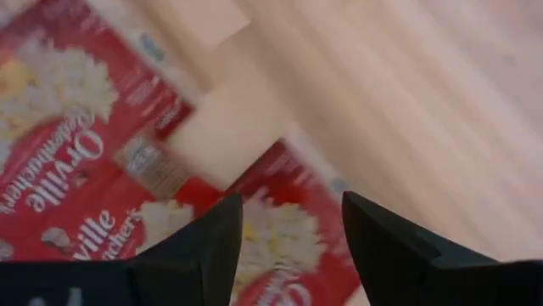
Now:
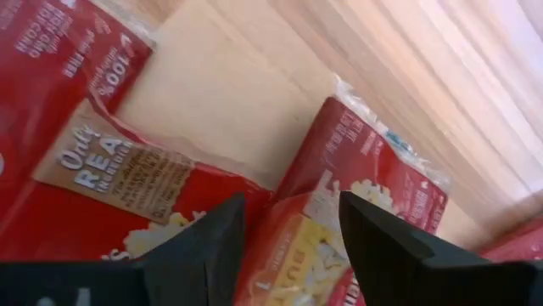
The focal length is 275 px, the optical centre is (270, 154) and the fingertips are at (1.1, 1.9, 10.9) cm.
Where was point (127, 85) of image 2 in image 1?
[174, 124]
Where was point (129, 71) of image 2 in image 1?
[176, 118]
